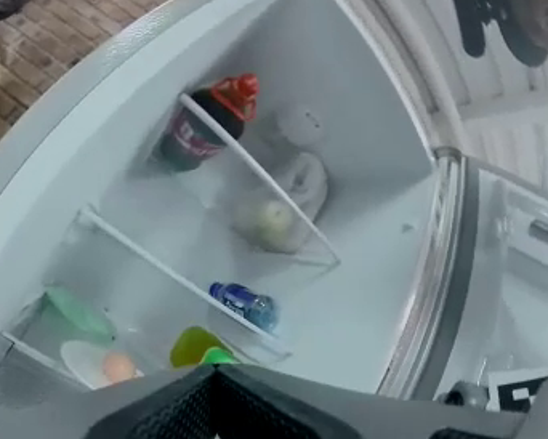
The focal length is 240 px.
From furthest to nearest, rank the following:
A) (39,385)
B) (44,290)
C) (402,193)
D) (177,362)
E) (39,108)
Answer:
(402,193)
(177,362)
(44,290)
(39,385)
(39,108)

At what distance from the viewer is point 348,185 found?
0.587 meters

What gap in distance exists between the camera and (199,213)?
1.920 ft

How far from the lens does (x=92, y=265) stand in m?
0.412

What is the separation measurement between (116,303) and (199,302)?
20.7cm

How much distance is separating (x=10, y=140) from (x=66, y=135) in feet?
0.105

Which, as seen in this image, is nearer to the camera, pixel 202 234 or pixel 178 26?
pixel 178 26

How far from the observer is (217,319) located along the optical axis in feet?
1.859

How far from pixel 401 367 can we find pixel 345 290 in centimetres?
16.7

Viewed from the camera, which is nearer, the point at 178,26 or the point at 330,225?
the point at 178,26

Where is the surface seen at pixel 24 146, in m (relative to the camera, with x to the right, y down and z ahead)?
(-0.127, -0.044, 0.084)

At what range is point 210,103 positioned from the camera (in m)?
0.315

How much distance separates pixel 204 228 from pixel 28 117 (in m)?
0.515

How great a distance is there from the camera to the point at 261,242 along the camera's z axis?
2.048 feet

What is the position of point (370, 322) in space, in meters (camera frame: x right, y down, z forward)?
(0.156, 0.157, 0.358)

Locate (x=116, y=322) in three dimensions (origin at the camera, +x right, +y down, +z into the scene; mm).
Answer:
(-340, 227, 426)

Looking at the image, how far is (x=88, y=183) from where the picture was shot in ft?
0.616

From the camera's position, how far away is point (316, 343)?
387 mm

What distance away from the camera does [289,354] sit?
400 millimetres

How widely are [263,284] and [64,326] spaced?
430mm

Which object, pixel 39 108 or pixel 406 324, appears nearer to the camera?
pixel 39 108

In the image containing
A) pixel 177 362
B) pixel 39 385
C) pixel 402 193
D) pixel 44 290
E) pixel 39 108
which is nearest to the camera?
pixel 39 108

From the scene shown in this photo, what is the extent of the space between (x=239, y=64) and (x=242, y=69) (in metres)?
0.012
